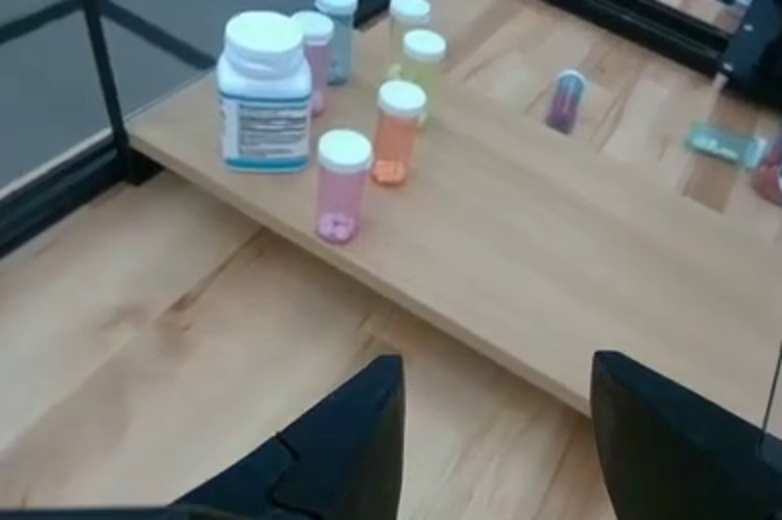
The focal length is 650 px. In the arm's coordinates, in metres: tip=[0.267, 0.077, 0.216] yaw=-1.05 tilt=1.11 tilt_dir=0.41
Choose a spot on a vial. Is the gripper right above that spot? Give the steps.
Vial: pixel (403, 101)
Going straight down, the gripper lands: below the image
Error right in the image: about -0.006 m
Error up in the image: about 0.248 m
Image right, in the arm's axes = (cos(yaw), sin(yaw)) = (cos(-1.05), sin(-1.05)) = (0.498, -0.867)
Image up, in the arm's axes = (-sin(yaw), cos(yaw)) = (0.867, 0.498)
Move = error right * image right + error up * image up = -0.006 * (0.498, -0.867) + 0.248 * (0.867, 0.498) = (0.212, 0.129) m
Goal = tip + move = (0.267, 0.077) + (0.212, 0.129) = (0.479, 0.206) m
Length of the move = sqrt(0.212^2 + 0.129^2) = 0.248 m
Lined up (within 0.02 m)? 0.248 >= 0.02, so no
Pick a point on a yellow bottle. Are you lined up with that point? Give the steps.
Yellow bottle: pixel (425, 43)
Going straight down, the gripper lands: below the image
Error right in the image: about 0.004 m
Error up in the image: about 0.313 m
Image right, in the arm's axes = (cos(yaw), sin(yaw)) = (cos(-1.05), sin(-1.05)) = (0.498, -0.867)
Image up, in the arm's axes = (-sin(yaw), cos(yaw)) = (0.867, 0.498)
Move = error right * image right + error up * image up = 0.004 * (0.498, -0.867) + 0.313 * (0.867, 0.498) = (0.273, 0.152) m
Goal = tip + move = (0.267, 0.077) + (0.273, 0.152) = (0.540, 0.229) m
Length of the move = sqrt(0.273^2 + 0.152^2) = 0.312 m
Lined up (within 0.02 m)? 0.312 >= 0.02, so no
